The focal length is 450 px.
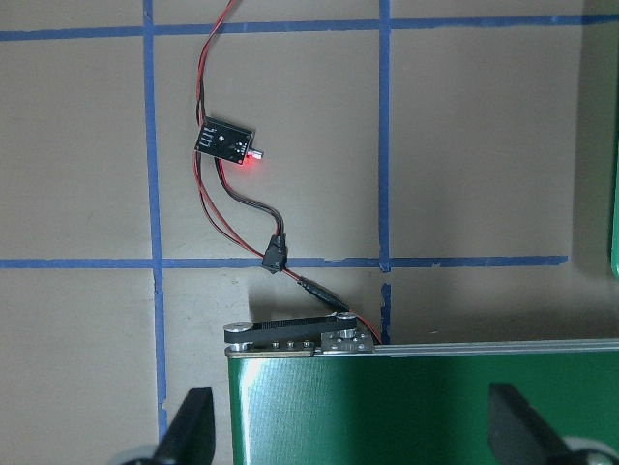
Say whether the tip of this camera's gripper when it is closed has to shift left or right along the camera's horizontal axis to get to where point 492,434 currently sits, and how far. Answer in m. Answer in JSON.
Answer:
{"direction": "right", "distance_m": 0.045}

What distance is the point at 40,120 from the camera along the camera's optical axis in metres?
0.468

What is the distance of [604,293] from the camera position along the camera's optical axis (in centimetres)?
45.8

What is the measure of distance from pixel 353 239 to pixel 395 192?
65 mm

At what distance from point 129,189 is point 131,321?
0.462 feet

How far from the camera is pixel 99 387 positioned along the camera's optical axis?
48.8cm

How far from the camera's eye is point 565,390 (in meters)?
0.398

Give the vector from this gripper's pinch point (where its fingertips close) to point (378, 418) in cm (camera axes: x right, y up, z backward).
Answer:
(4.7, -11.0, -24.3)

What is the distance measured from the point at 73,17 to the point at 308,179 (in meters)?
0.293

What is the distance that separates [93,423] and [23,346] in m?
0.114

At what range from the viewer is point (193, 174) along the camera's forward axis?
1.530ft

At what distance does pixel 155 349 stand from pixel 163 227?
13.2 cm

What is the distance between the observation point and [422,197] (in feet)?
1.508

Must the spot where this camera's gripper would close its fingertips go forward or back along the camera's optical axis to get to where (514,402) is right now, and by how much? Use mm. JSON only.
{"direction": "back", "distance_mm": 31}

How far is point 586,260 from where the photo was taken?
457 mm

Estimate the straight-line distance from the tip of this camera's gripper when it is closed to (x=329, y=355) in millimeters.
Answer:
246

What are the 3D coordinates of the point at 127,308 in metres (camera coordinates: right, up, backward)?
(-0.200, -0.082, -0.480)

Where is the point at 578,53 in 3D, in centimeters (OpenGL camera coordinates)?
(26.4, 17.7, -44.3)

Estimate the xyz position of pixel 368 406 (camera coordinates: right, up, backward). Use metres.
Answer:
(0.049, -0.157, -0.403)

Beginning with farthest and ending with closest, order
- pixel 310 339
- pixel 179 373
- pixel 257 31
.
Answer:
pixel 179 373 > pixel 257 31 > pixel 310 339

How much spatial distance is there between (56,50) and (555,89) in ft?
1.678

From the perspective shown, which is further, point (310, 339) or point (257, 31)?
point (257, 31)

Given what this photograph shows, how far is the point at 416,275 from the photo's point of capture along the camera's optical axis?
0.465 m

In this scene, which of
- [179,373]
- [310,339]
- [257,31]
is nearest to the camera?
[310,339]

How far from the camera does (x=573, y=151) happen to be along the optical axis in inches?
17.71
